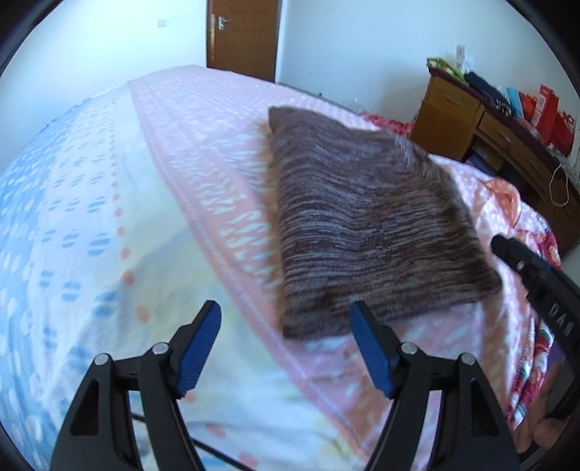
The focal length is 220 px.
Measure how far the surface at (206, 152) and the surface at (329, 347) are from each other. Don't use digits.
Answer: Two hundred fifty millimetres
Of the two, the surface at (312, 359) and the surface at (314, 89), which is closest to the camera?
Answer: The surface at (312, 359)
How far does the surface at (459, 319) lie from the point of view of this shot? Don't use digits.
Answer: One hundred thirty-one millimetres
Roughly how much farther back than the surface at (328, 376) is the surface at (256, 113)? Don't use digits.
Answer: Two hundred five millimetres
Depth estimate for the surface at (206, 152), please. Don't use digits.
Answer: Two hundred forty-six millimetres
